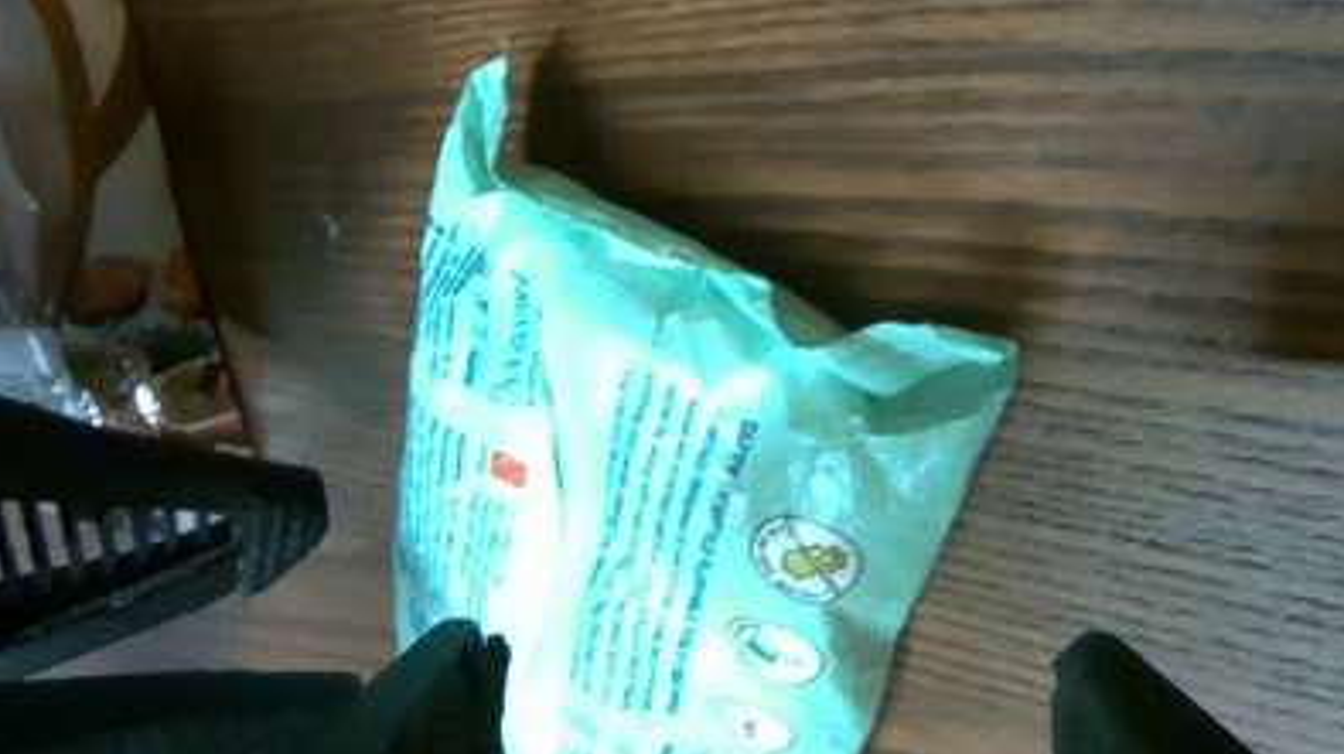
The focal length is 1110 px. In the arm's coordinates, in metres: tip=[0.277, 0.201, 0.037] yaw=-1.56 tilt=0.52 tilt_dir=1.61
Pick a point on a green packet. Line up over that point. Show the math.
Green packet: pixel (690, 452)
Going straight down, the gripper lands at: (948, 498)
Offset right in the picture ≈ -0.027 m
Offset up in the picture ≈ 0.002 m
Picture right, in the arm's axes = (cos(yaw), sin(yaw)) = (cos(-1.56), sin(-1.56)) = (0.011, -1.000)
Picture up, in the arm's axes = (-sin(yaw), cos(yaw)) = (1.000, 0.011)
Move = offset right × picture right + offset up × picture up = -0.027 × (0.011, -1.000) + 0.002 × (1.000, 0.011) = (0.002, 0.027) m
New position = tip + move = (0.277, 0.201) + (0.002, 0.027) = (0.279, 0.228) m
Length of the move = √(0.002² + 0.027²) = 0.027 m
Lined up before the move (within 0.02 m)? 0.027 ≥ 0.02, so no
